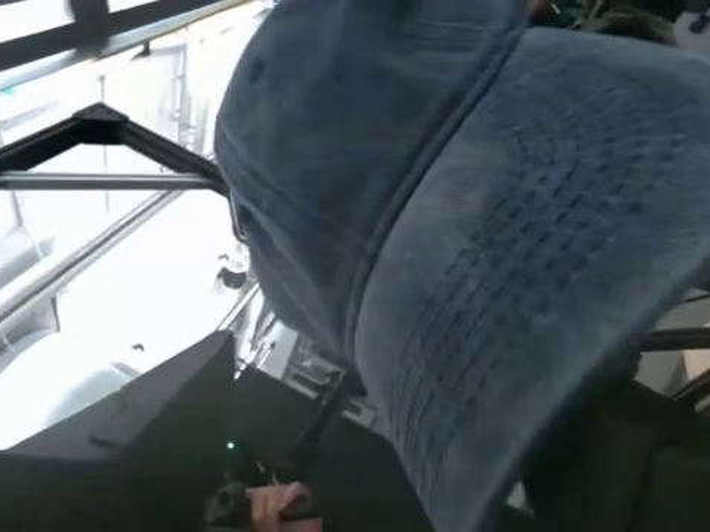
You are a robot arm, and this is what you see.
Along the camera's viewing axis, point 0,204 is 2.165 m out.
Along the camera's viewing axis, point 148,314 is 3.657 m out.
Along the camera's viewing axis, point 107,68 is 2.300 m out.
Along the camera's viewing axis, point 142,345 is 3.673 m out.
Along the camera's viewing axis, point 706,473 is 0.055 m out.
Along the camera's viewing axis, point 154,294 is 3.643 m out.
